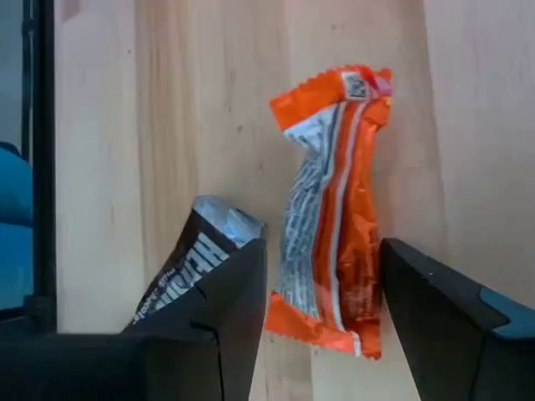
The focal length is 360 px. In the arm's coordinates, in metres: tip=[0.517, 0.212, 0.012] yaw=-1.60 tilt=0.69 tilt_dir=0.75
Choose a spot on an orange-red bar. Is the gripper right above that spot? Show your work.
Orange-red bar: pixel (330, 262)
Going straight down, the gripper lands at: (335, 260)
Offset right in the image ≈ 0.005 m
Offset up in the image ≈ 0.000 m
Image right, in the arm's axes = (cos(yaw), sin(yaw)) = (cos(-1.60), sin(-1.60)) = (-0.029, -1.000)
Image up, in the arm's axes = (-sin(yaw), cos(yaw)) = (1.000, -0.029)
Move = offset right × image right + offset up × image up = 0.005 × (-0.029, -1.000) + 0.000 × (1.000, -0.029) = (0.000, -0.005) m
Goal = tip + move = (0.517, 0.212) + (0.000, -0.005) = (0.517, 0.207) m
Length of the move = √(0.000² + (-0.005)²) = 0.005 m
Lined up (within 0.02 m)? 0.005 < 0.02, so yes
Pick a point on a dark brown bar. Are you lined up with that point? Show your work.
Dark brown bar: pixel (193, 267)
Going straight down, the gripper lands at: (335, 260)
Offset right in the image ≈ -0.051 m
Offset up in the image ≈ -0.003 m
Image right, in the arm's axes = (cos(yaw), sin(yaw)) = (cos(-1.60), sin(-1.60)) = (-0.029, -1.000)
Image up, in the arm's axes = (-sin(yaw), cos(yaw)) = (1.000, -0.029)
Move = offset right × image right + offset up × image up = -0.051 × (-0.029, -1.000) + (-0.003) × (1.000, -0.029) = (-0.002, 0.051) m
Goal = tip + move = (0.517, 0.212) + (-0.002, 0.051) = (0.515, 0.263) m
Length of the move = √((-0.002)² + 0.051²) = 0.051 m
Lined up (within 0.02 m)? 0.051 ≥ 0.02, so no
